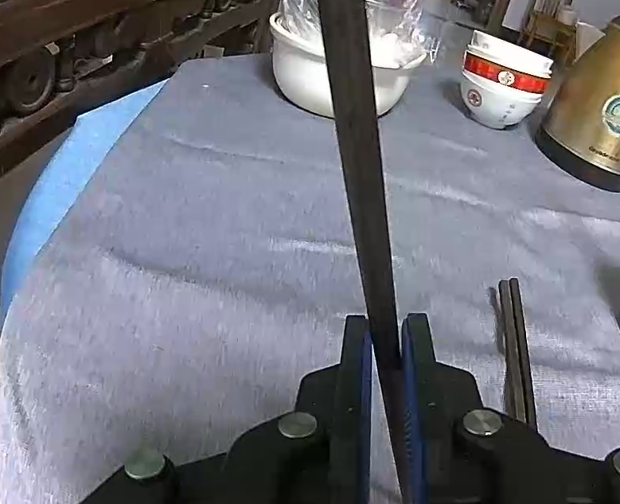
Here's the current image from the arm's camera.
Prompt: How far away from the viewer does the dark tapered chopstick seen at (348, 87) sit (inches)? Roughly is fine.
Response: Somewhere near 3 in.

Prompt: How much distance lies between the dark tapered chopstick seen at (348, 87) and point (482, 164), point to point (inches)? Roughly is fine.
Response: roughly 19 in

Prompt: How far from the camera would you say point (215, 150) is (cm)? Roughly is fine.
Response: The camera is 42 cm from point (215, 150).

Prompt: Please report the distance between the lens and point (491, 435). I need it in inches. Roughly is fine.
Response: Depth: 3 in.

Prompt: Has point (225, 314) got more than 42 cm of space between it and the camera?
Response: no

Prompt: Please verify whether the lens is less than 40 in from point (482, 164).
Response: yes

